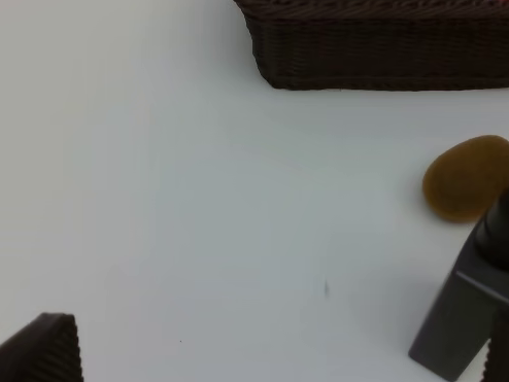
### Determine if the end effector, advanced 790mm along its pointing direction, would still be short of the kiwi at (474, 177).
Nope.

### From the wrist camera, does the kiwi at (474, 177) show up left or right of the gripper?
Right.

